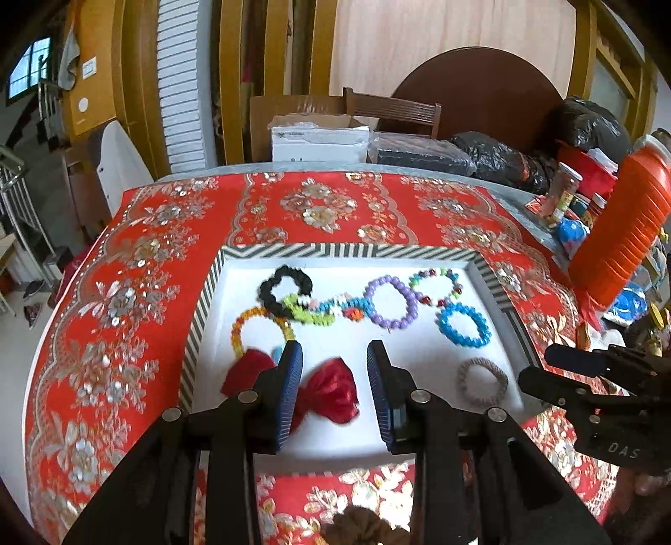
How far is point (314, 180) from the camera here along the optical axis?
1.579 ft

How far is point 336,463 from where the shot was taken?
0.164 meters

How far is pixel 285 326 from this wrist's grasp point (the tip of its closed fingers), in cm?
12.6

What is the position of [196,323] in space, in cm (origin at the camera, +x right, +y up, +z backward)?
(-12.4, -3.7, -20.5)

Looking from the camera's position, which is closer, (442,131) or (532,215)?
(532,215)

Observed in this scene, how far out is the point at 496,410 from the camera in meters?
0.064

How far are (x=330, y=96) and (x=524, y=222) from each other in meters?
0.774

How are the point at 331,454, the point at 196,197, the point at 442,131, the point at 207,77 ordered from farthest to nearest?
1. the point at 442,131
2. the point at 207,77
3. the point at 196,197
4. the point at 331,454

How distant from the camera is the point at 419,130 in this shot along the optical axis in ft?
2.931

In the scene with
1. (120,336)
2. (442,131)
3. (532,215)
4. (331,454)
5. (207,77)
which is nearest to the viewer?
(331,454)

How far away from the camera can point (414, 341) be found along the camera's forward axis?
0.248 metres

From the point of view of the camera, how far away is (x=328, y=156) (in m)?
0.620

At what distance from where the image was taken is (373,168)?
57.5 centimetres

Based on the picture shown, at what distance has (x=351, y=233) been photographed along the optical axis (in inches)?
14.57

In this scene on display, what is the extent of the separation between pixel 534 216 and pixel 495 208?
0.175 m

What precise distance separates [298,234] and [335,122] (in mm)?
584

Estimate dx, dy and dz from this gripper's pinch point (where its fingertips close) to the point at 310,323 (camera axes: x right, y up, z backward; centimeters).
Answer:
(-2.5, -0.6, -12.0)

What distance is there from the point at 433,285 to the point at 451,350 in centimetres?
9.1

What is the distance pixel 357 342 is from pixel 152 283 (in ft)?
0.868

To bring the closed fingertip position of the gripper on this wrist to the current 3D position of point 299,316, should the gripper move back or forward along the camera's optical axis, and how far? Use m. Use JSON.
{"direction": "forward", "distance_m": 0.110}

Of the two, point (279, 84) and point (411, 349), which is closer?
point (411, 349)

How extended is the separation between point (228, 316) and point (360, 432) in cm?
17.0

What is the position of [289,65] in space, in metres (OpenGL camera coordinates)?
(-0.185, 0.863, -0.749)

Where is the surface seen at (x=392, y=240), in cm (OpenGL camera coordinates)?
(8.2, 6.1, -36.7)

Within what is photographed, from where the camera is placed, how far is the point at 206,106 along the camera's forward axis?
0.809 meters

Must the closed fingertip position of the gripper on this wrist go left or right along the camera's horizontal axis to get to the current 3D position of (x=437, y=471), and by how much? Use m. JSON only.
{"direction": "right", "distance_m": 0.025}

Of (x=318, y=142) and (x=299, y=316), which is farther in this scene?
(x=318, y=142)
